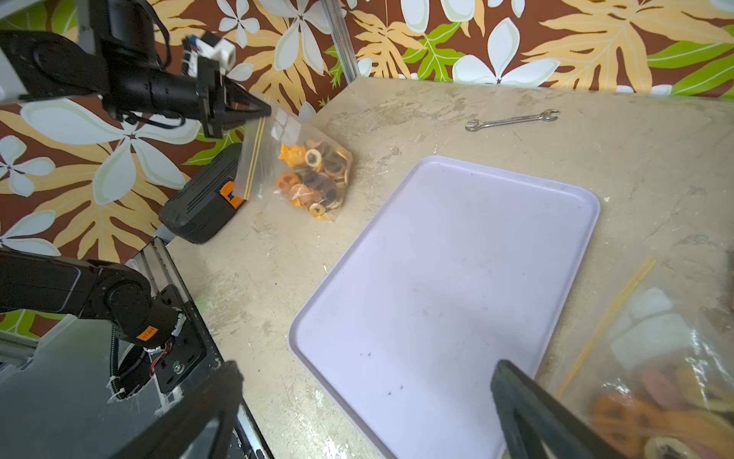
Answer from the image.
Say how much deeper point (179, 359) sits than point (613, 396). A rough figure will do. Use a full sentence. Taking point (613, 396) as the reference, point (179, 359) is farther away by 16 cm.
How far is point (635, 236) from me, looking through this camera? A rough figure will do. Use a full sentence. The z-distance from the camera to point (635, 236) is 30 cm.
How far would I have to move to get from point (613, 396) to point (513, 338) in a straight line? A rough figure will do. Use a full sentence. Point (513, 338) lies at a distance from point (613, 396) of about 8 cm.
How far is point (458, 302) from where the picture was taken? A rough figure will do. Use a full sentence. The photo places point (458, 302) at a depth of 32 cm.
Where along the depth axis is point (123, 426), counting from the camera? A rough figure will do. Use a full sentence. The photo places point (123, 426) at a depth of 37 cm.
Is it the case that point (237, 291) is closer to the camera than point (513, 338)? No
